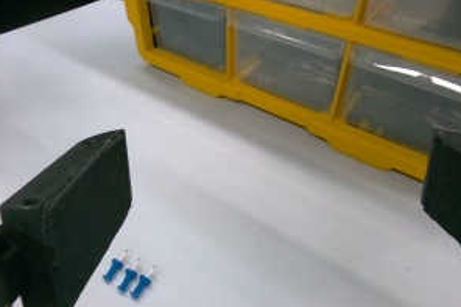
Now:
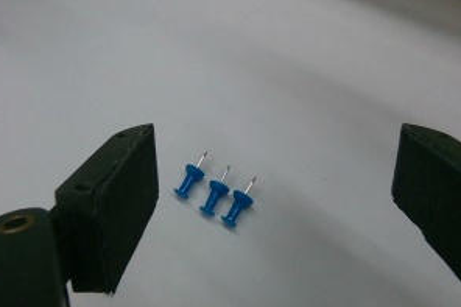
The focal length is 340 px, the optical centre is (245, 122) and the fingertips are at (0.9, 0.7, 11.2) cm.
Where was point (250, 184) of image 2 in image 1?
[151, 270]
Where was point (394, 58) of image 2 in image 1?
[262, 182]
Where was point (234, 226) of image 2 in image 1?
[137, 298]
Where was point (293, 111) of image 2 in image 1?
[188, 220]
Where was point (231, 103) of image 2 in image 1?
[148, 215]
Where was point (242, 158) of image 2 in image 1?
[149, 252]
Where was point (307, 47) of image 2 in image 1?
[206, 174]
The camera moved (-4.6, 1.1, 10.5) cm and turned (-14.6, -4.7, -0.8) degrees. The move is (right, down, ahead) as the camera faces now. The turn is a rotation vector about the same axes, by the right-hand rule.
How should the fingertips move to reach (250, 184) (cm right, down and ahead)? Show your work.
In image 1: (151, 270)
Lens distortion: small
Without the rotation = (151, 270) rotated by (14.6, 4.7, 0.8) degrees = (185, 173)
Disparity in x = 185 − 250 = -65 px
Pixels from centre = 185 − 245 = -60 px
Depth = (focal length × move right − pixels from centre × move ahead) ÷ disparity = (340 × (-4.6) − (-60) × 10.5) ÷ (-65) = (-1564 − (-630)) ÷ (-65) = -934 ÷ (-65) = 14.4 cm
Right of the camera = (x − centre x) × depth ÷ focal length = (250 − 245) × 14.4 ÷ 340 = 0.2 cm
Down from the camera = (y − centre y) × depth ÷ focal length = (184 − 122) × 14.4 ÷ 340 = 2.6 cm
Offset = (right, down, depth) − fingertips = (0.2, 2.6, 14.4) − (0.9, 0.7, 11.2) = (-0.7, 1.9, 3.2) cm
Between the fingers? no
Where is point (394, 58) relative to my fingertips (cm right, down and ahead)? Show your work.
In image 1: (262, 182)
Lens distortion: small
Without the rotation = (262, 182) rotated by (14.6, 4.7, 0.8) degrees = (290, 95)
Disparity in x = 290 − 394 = -104 px
Pixels from centre = 290 − 245 = 45 px
Depth = (focal length × move right − pixels from centre × move ahead) ÷ disparity = (340 × (-4.6) − 45 × 10.5) ÷ (-104) = (-1564 − 472.5) ÷ (-104) = -2036.5 ÷ (-104) = 19.6 cm
Right of the camera ≈ 8.7 cm
Down from the camera ≈ -3.7 cm
Offset = (right, down, depth) − fingertips = (8.7, -3.7, 19.6) − (0.9, 0.7, 11.2) = (7.8, -4.4, 8.4) cm
Between the fingers? no
